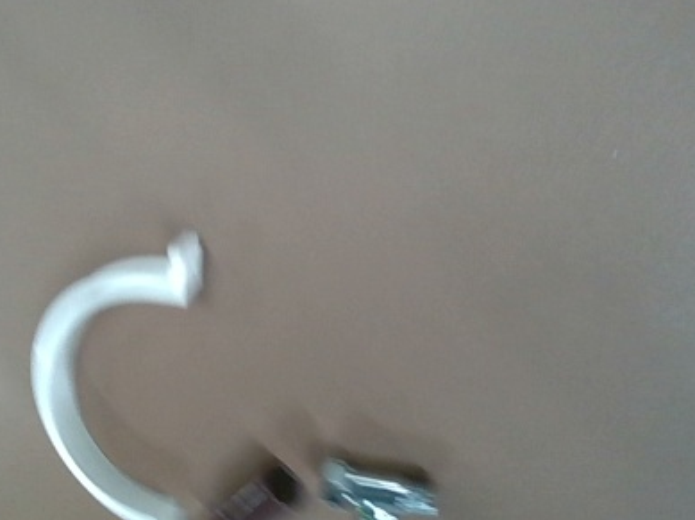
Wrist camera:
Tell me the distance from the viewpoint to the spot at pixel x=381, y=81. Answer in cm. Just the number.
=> 32.1
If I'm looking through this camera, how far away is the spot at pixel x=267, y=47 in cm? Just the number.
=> 32.7
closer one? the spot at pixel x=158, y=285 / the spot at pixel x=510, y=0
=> spot at pixel x=510, y=0
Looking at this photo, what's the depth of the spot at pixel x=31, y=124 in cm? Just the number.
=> 36.0
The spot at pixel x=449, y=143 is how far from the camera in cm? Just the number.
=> 32.2
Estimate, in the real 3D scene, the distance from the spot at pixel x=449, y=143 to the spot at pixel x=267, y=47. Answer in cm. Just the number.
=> 9.4
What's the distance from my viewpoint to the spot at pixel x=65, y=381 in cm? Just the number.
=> 39.6
